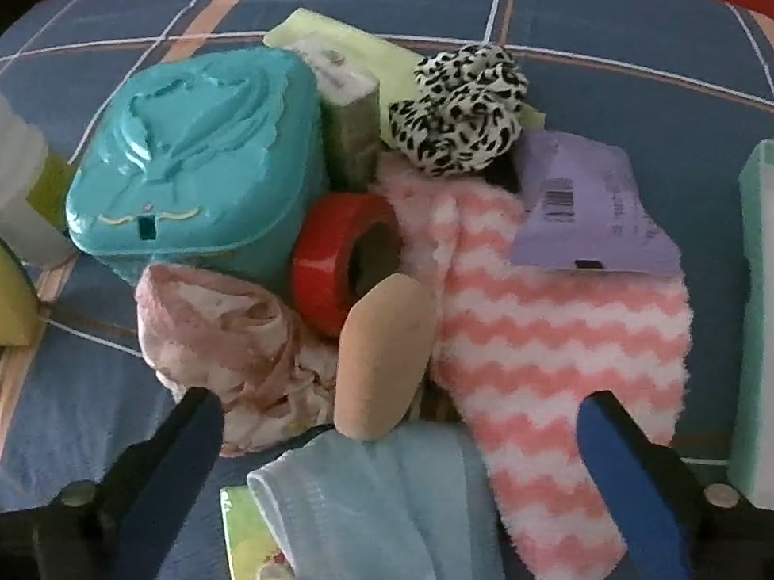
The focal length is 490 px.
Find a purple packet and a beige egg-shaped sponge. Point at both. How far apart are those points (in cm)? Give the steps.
Purple packet: pixel (578, 193), depth ≈ 15.6 cm
Beige egg-shaped sponge: pixel (388, 333), depth ≈ 12.8 cm
Difference in the image plane ≈ 7.6 cm
Depth difference = 15.6 − 12.8 = 2.8 cm
Straight-line distance = √(difference in the image plane² + depth difference²) = √(7.6² + 2.8²) = 8.1 cm
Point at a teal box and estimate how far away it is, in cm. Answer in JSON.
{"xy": [204, 165], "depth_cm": 12.9}
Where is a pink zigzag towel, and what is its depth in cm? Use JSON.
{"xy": [530, 340], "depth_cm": 15.5}
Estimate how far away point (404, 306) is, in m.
0.137
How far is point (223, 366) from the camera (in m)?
0.130
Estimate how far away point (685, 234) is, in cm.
19.3
